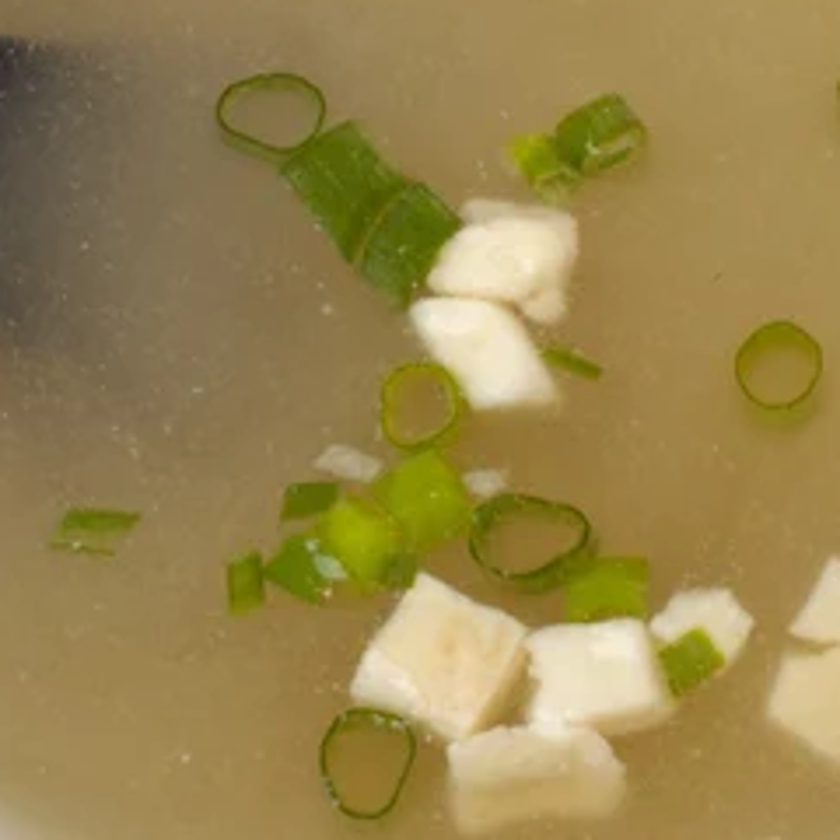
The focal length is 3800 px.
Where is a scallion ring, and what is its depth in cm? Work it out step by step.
Location: (533, 526)
Edge pixels: (467, 533), (593, 551)
Apparent span = sqrt((593 - 467)**2 + (551 - 533)**2) = 127 px
Actual span ~ 1.0 cm
Depth = focal length * actual span / apparent span = 3800 * 1.0 / 127 = 29.9 cm
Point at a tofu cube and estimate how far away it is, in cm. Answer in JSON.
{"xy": [831, 663], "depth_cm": 29.6}
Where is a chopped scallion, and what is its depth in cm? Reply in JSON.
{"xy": [404, 243], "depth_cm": 31.1}
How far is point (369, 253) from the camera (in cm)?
31.2
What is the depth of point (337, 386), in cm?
31.0
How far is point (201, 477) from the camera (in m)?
0.310
